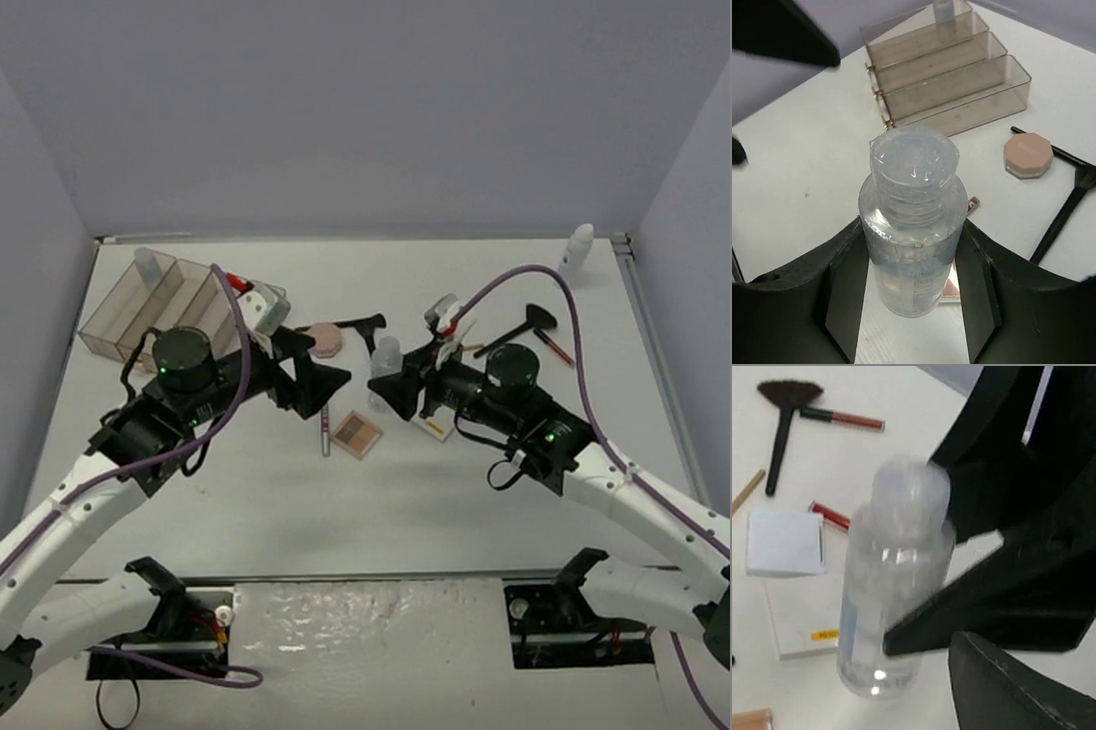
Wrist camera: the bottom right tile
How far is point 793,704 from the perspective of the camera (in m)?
0.436

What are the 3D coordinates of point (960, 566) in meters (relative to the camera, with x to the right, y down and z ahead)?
(0.048, 0.020, 0.590)

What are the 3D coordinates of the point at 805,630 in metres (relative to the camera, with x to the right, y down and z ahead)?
(-0.096, 0.073, 0.470)

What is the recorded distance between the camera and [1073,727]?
8.3cm

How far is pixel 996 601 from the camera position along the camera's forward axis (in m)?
0.208

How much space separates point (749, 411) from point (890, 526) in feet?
1.614

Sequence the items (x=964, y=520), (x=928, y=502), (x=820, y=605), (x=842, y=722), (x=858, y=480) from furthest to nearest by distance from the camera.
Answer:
(x=858, y=480), (x=820, y=605), (x=842, y=722), (x=964, y=520), (x=928, y=502)

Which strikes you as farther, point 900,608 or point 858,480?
point 858,480

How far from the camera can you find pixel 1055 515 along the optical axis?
7.48 inches

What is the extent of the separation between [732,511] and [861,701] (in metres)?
0.230

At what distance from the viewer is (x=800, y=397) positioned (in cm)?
64.9

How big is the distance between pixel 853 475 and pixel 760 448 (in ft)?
0.354

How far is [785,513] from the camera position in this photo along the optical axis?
21.24 inches

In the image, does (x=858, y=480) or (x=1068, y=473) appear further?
(x=858, y=480)

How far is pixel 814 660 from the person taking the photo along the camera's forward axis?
467mm

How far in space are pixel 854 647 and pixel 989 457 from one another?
98 millimetres

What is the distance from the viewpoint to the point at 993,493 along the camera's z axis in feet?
0.813

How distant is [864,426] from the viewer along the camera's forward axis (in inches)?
26.12

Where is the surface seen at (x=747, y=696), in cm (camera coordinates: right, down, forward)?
(-13.6, 12.2, 42.8)

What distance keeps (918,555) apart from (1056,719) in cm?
11.5

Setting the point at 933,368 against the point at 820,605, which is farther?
the point at 933,368

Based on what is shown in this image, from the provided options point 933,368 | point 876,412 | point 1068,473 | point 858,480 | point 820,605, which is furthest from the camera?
point 933,368

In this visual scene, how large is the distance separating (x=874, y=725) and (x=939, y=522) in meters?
0.297
